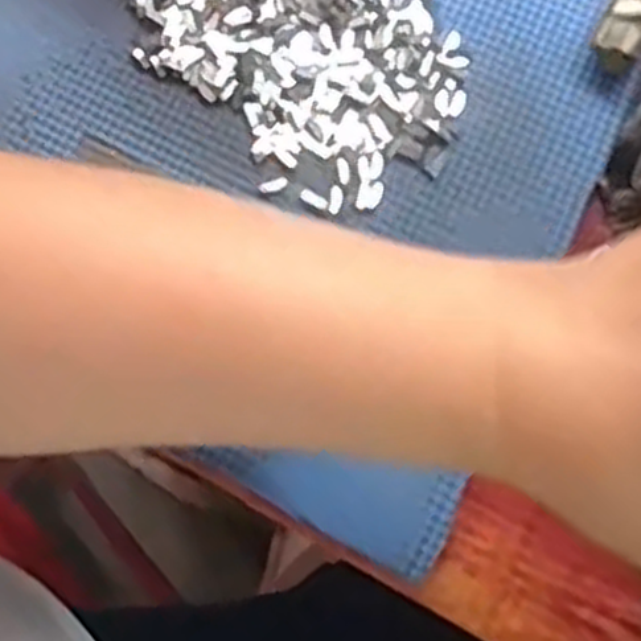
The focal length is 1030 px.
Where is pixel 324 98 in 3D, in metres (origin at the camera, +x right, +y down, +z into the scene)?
(0.002, -0.083, 0.381)

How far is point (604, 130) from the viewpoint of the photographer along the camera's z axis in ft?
1.30

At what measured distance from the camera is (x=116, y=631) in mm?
582

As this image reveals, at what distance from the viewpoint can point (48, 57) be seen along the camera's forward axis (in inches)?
14.68

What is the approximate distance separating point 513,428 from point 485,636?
0.14m

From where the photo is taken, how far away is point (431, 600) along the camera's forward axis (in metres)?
0.37

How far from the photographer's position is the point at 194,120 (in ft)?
1.24

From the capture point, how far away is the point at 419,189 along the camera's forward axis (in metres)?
0.38

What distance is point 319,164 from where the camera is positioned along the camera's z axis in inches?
14.91

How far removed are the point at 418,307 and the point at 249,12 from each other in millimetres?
171

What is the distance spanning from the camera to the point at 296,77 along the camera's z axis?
379 mm

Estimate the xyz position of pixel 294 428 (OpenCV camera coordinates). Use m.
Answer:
(-0.008, 0.026, 0.269)

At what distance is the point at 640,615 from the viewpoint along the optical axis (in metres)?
0.38

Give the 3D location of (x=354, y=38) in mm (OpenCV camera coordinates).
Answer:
(13, -105, 382)

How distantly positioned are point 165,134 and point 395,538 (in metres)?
0.16
